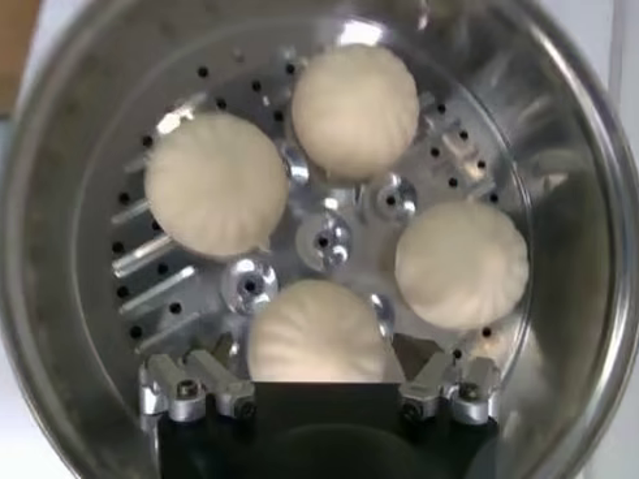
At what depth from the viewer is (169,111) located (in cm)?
24.9

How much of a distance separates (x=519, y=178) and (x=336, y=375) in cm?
16.3

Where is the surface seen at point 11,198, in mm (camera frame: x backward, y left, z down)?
(-165, 126, -17)

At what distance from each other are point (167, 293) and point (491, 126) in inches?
8.68

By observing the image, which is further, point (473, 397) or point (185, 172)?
point (185, 172)

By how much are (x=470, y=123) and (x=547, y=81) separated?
0.057 m

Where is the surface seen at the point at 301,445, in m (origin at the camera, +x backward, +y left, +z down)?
(-0.124, 0.006, 0.060)

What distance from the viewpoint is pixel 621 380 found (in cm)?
19.8

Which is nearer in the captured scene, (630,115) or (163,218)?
(163,218)

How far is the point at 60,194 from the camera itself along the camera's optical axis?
203 millimetres

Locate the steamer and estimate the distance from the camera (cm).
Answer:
(55, 169), 19.3 cm

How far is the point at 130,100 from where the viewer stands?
23.4 centimetres

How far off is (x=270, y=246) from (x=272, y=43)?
0.418ft

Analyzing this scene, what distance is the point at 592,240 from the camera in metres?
0.217

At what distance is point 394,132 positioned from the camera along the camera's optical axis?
0.233 meters

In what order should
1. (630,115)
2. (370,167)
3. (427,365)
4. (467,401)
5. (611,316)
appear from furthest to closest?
(630,115) > (370,167) > (611,316) > (427,365) > (467,401)

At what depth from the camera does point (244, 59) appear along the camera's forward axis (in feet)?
0.855

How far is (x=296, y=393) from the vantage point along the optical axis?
6.04 inches
